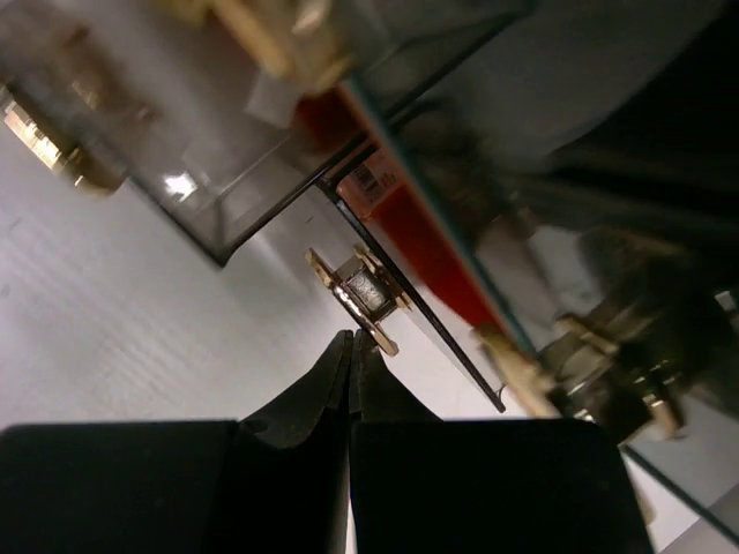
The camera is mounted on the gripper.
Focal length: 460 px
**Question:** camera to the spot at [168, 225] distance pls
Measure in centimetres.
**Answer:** 14.9

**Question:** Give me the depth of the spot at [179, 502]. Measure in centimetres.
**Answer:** 3.0

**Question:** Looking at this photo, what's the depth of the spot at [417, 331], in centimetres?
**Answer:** 19.6

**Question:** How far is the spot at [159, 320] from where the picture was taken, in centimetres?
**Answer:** 15.8

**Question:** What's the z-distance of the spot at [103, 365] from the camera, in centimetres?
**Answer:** 15.6

